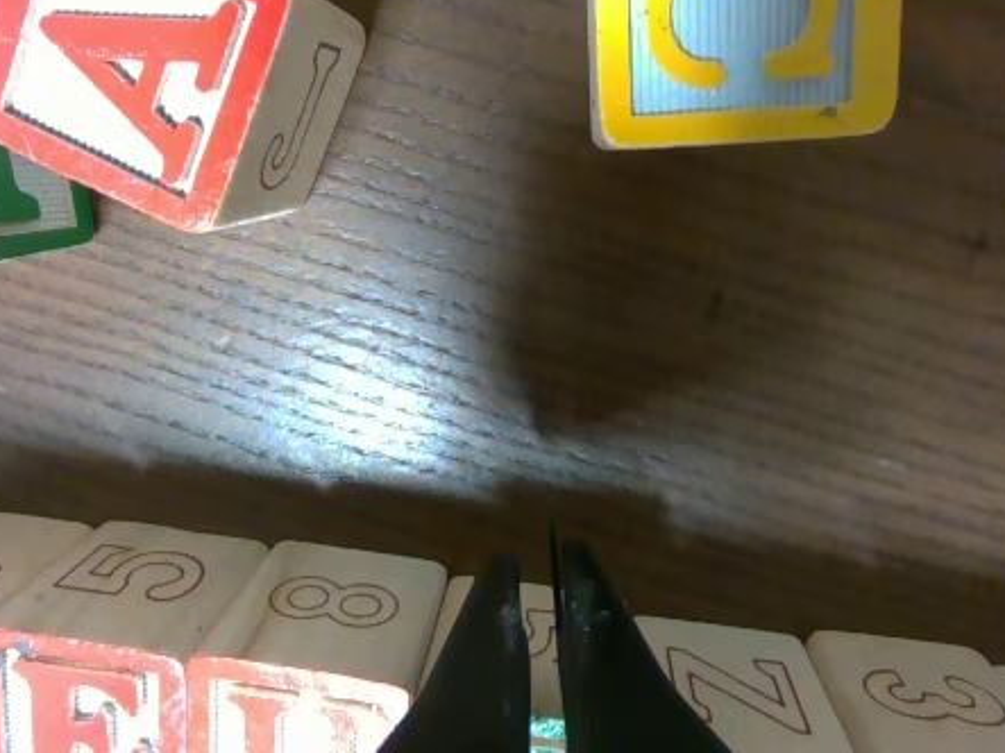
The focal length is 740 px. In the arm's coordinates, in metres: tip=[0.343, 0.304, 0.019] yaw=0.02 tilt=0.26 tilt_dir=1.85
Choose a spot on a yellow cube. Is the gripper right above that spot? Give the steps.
Yellow cube: pixel (747, 23)
Spot straight below the gripper: (531, 525)
Error right in the picture ≈ 0.023 m
Error up in the picture ≈ 0.070 m
Picture right, in the arm's axes = (cos(yaw), sin(yaw)) = (cos(0.02), sin(0.02)) = (1.000, 0.020)
Picture up, in the arm's axes = (-sin(yaw), cos(yaw)) = (-0.020, 1.000)
Move = error right * picture right + error up * picture up = 0.023 * (1.000, 0.020) + 0.070 * (-0.020, 1.000) = (0.022, 0.070) m
New position = tip + move = (0.343, 0.304) + (0.022, 0.070) = (0.365, 0.374) m
Length of the move = sqrt(0.022^2 + 0.070^2) = 0.073 m
Lined up (within 0.02 m)? 0.073 >= 0.02, so no
